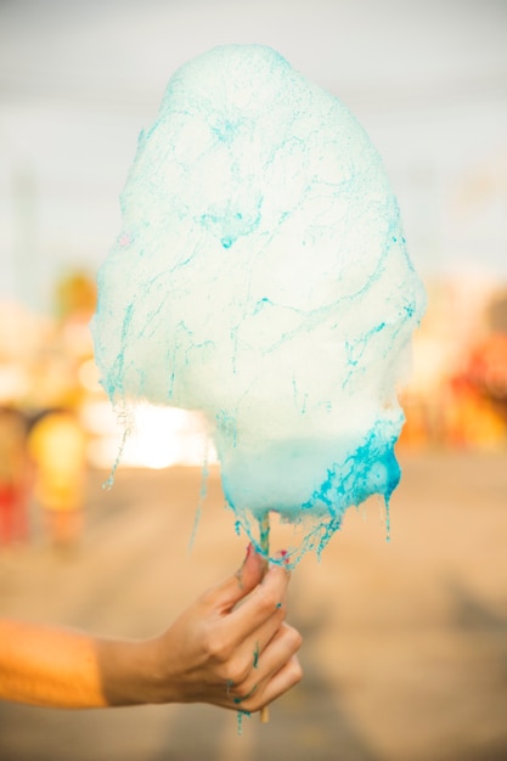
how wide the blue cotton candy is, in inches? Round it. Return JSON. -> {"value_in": 9}
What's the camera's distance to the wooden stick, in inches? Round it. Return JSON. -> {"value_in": 35}
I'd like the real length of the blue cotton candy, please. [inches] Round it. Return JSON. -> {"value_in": 15}
